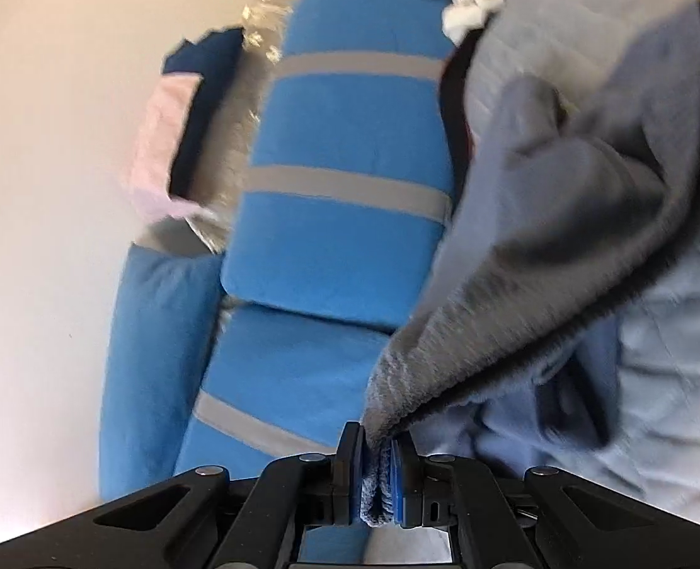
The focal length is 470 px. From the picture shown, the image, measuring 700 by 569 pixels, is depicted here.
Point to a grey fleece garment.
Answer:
[578, 217]

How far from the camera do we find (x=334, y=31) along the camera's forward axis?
0.722 metres

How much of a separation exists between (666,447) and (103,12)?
1432 millimetres

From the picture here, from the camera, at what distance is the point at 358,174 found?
682 millimetres

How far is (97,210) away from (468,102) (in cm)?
85.8

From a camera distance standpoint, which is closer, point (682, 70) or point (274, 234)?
point (682, 70)

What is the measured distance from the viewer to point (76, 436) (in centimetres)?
98.7

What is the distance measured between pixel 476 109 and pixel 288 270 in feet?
1.169

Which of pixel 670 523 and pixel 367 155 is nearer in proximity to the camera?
pixel 670 523

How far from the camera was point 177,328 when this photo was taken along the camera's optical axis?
79.5 centimetres

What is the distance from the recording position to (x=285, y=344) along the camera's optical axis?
700mm

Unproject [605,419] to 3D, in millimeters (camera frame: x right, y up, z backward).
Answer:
(134, -69, -213)

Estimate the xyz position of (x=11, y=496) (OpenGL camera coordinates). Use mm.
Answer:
(-960, -556, -953)

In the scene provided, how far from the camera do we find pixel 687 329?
178mm

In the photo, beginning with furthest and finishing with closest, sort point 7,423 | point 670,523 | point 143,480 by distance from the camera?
point 7,423, point 143,480, point 670,523

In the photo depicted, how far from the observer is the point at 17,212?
3.190ft

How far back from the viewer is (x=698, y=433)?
0.155m

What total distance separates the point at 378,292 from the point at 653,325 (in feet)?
1.591
